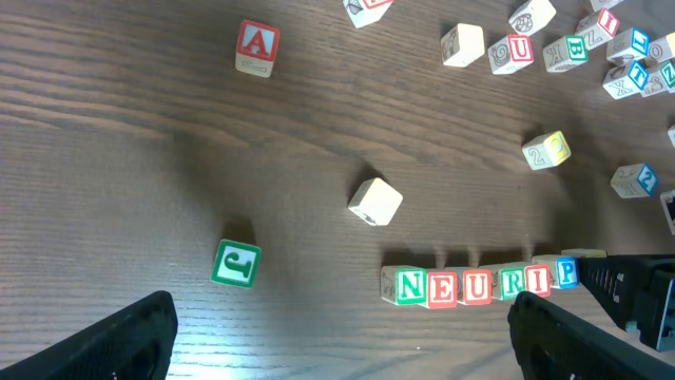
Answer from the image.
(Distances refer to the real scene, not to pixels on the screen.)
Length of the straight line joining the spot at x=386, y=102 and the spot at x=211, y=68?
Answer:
about 16.2 cm
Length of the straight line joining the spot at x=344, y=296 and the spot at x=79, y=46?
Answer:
about 28.9 cm
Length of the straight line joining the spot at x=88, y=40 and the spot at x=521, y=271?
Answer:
about 41.7 cm
